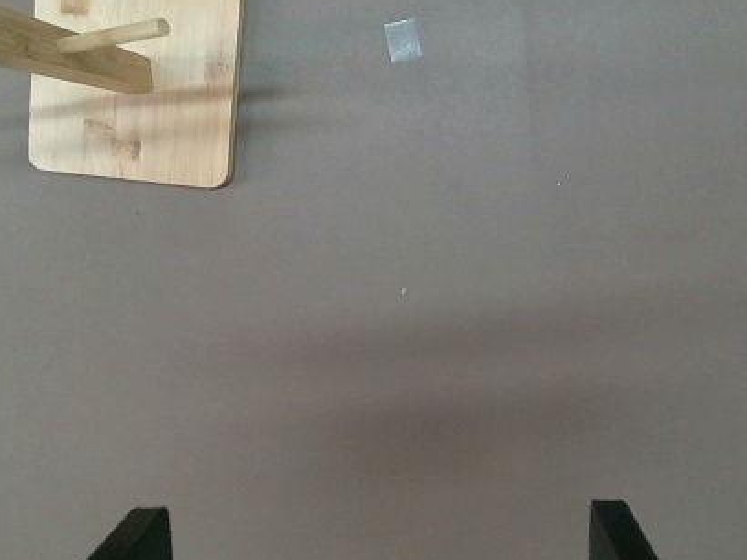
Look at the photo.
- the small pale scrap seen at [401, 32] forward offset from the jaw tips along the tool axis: 39.9 centimeters
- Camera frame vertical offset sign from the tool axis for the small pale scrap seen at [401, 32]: up
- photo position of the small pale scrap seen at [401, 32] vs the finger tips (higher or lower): higher
